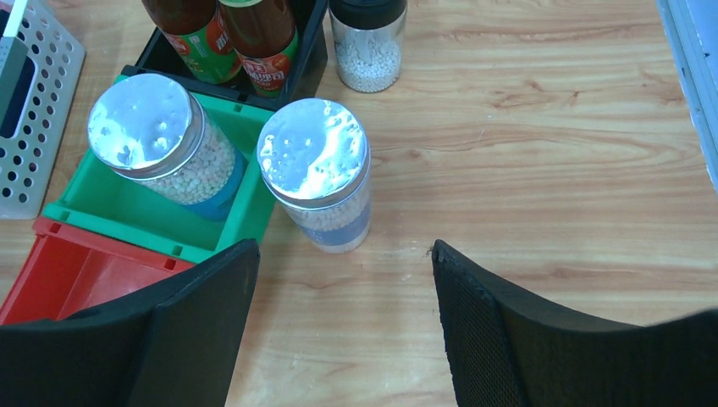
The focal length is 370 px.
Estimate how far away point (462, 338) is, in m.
0.10
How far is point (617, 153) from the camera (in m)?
0.33
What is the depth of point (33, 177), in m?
0.33
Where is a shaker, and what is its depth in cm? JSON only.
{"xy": [312, 144], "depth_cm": 18.2}
